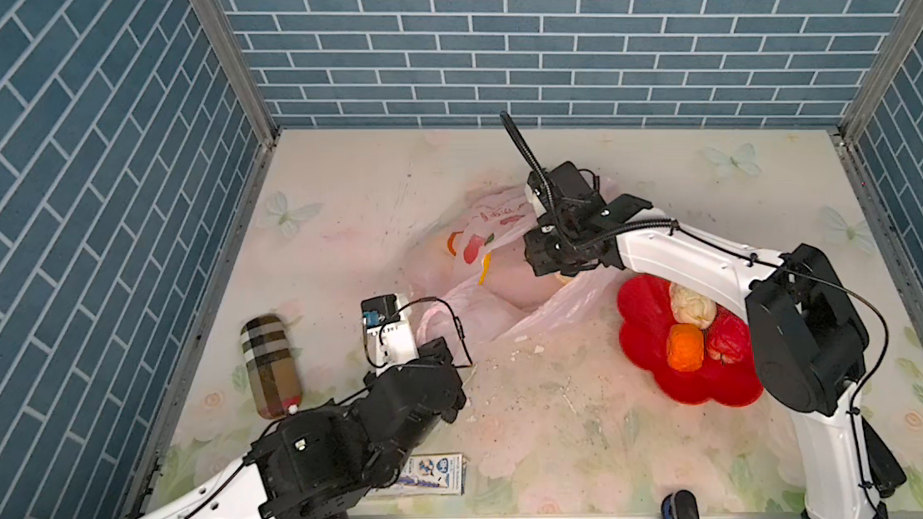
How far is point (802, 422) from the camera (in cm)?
57.5
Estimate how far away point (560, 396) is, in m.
0.892
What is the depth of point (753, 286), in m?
0.552
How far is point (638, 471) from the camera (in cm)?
82.8
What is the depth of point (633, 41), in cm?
110.4
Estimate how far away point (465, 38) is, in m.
1.099
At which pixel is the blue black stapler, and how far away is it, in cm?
(679, 507), 75.4 cm
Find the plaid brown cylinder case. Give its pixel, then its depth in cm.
(265, 338), 91.2 cm
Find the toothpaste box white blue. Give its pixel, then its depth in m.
(430, 473), 0.811 m
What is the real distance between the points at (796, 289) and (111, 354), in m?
0.848
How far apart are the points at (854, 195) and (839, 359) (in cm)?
71.1
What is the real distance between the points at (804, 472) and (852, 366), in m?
0.149
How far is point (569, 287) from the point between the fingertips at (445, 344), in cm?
17.8
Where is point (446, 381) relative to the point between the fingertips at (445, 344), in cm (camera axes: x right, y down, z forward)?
3.0, -1.5, -18.8
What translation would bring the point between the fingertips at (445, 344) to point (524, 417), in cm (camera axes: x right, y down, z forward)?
9.6, 13.4, 11.3
